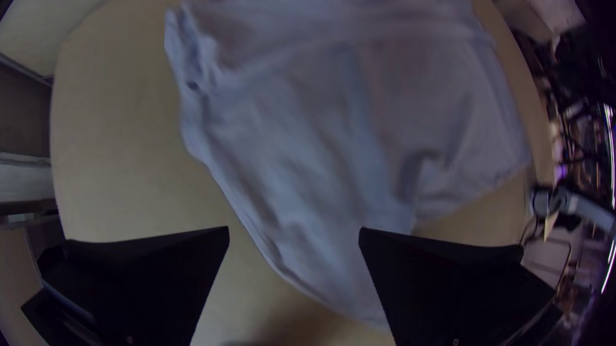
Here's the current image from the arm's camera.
Input: How far away from the viewer does pixel 196,193 sit? In cm, please.
Output: 22.5
Input: is pixel 421,109 further away than 10 cm from cam
(yes/no)
Output: Yes.
Input: From where this photo was taken, how far away is pixel 239,170? In cm, please.
Output: 22.1
Input: Ranking pixel 251,250 and pixel 456,67 by distance from the camera, which comes out farther?
Output: pixel 456,67
Input: Can you tell me whether pixel 376,86 or pixel 410,284 is closer to the camera?
Output: pixel 410,284
Input: how far away is pixel 239,170 from pixel 251,250
In cm, please.
Output: 8.8
